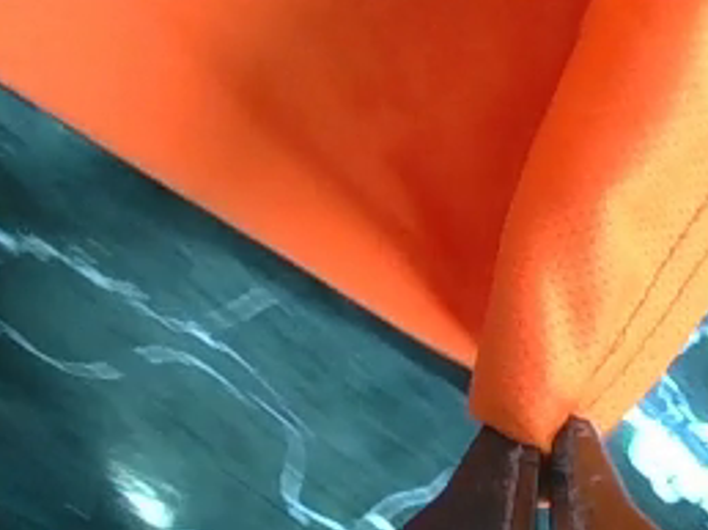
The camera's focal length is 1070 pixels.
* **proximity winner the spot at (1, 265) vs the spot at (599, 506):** The spot at (599, 506).
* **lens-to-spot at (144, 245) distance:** 19 cm.
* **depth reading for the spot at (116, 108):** 18 cm.
